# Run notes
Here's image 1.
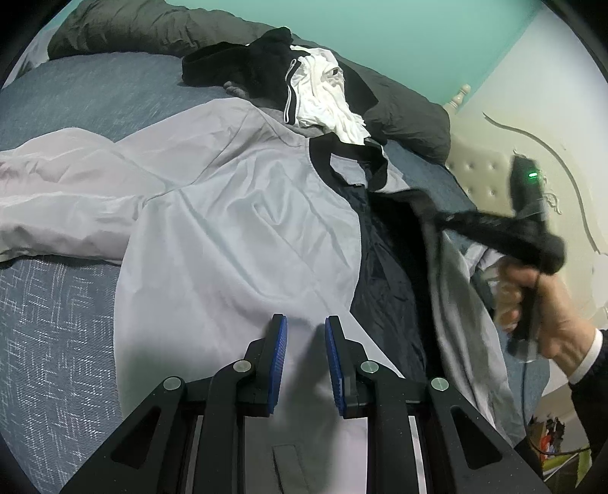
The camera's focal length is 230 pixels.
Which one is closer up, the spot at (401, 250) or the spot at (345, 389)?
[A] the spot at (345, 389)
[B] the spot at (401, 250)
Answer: [A]
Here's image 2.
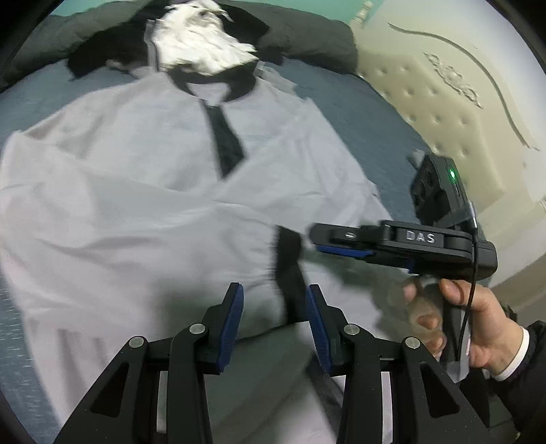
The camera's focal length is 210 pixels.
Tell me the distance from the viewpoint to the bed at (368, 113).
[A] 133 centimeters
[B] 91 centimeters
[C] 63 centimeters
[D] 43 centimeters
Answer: [C]
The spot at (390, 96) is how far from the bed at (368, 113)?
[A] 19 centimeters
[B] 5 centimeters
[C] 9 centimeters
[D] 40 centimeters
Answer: [D]
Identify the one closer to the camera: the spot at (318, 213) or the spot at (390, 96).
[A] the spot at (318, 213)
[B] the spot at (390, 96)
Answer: [A]
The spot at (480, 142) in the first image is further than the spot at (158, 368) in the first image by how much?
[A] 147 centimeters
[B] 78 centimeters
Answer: [B]
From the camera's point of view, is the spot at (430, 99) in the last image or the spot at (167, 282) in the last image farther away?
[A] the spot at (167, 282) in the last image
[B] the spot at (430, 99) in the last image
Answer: [B]
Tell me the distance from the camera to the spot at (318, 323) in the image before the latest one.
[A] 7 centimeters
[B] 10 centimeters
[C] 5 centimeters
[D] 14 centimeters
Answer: [D]
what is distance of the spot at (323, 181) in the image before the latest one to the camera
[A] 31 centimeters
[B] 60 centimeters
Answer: [A]
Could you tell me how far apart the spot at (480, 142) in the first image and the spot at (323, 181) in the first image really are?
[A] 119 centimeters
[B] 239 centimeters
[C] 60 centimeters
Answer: [A]
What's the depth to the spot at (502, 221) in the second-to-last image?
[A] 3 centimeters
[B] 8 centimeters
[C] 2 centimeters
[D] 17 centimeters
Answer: [D]
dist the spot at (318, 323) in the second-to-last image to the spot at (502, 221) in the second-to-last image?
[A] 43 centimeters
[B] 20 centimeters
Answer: [B]
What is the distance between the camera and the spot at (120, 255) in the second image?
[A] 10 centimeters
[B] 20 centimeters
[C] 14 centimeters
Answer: [C]
